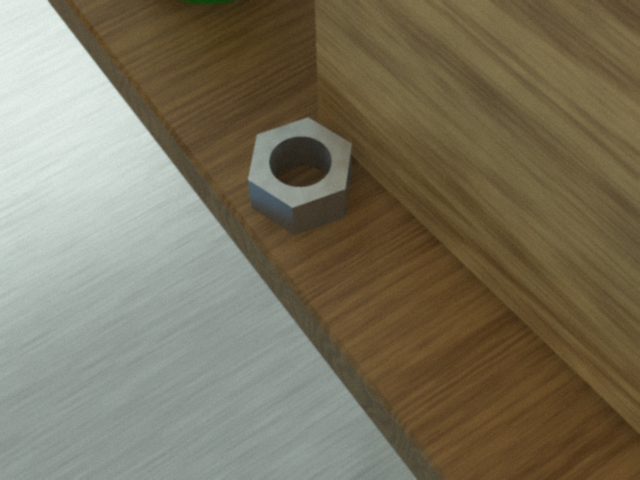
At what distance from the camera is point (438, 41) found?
14.79 inches

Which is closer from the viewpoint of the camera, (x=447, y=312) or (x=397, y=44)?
(x=397, y=44)

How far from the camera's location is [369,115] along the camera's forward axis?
1.471 feet

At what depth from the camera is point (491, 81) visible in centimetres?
36.3

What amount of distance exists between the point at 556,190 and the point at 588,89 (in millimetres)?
51

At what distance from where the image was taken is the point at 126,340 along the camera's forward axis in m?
1.225

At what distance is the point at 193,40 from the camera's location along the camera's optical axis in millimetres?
523

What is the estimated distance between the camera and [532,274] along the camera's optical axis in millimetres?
414

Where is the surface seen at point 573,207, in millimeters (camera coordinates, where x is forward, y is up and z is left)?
(366, 10, -80)

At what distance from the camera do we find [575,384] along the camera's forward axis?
43.0cm

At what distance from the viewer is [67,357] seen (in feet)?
3.989

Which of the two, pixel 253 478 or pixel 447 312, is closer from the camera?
pixel 447 312

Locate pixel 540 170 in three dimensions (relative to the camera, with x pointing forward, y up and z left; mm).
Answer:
(370, 22, -70)

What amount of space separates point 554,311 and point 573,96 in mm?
108

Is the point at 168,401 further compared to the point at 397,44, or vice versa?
the point at 168,401

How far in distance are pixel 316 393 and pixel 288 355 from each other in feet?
0.172

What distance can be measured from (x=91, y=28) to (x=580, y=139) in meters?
0.268
